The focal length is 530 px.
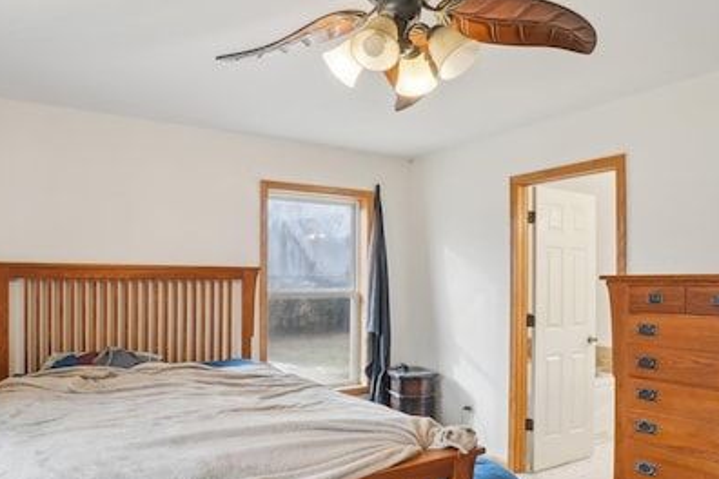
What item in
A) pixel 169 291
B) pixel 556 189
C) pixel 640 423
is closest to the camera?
pixel 640 423

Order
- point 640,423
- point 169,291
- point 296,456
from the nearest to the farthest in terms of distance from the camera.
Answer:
point 296,456 < point 640,423 < point 169,291

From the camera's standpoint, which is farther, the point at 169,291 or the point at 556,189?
the point at 556,189

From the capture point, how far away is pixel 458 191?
4.35 meters

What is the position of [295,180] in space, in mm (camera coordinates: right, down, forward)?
(-512, -447, 4187)

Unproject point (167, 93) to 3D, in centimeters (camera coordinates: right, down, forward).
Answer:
(-111, -83, 309)

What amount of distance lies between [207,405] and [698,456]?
6.99 ft

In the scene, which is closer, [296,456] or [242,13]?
[296,456]

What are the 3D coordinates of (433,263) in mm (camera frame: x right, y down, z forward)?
(608, 221, 4539)

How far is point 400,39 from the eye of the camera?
1.71m

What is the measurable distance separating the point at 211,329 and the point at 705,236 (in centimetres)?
299

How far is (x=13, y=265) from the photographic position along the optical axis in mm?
3001

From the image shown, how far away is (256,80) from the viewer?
2.90m

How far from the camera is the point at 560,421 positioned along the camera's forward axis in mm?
3943

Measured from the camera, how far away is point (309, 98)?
3.19 meters

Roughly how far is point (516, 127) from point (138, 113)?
101 inches

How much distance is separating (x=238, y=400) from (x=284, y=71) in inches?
64.8

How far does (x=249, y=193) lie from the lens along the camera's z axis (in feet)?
13.0

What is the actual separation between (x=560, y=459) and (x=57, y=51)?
13.4 feet

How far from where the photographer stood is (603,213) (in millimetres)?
5083

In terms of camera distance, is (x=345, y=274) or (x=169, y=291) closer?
(x=169, y=291)

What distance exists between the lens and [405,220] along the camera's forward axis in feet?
15.7

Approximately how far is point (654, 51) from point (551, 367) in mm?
2208
